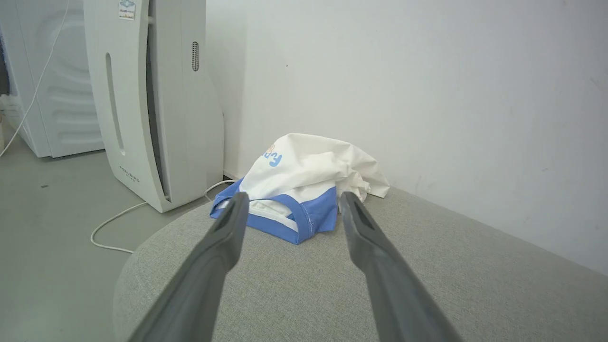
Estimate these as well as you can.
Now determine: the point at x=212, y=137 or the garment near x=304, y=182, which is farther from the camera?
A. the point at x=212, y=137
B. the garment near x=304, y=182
A
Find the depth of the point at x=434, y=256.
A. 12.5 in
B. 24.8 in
A
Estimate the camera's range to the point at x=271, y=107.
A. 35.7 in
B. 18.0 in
A
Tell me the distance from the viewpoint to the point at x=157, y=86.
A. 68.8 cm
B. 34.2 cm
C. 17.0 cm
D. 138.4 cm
A
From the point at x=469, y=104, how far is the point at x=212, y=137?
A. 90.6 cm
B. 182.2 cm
A
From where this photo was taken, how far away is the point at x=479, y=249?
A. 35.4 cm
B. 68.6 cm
A
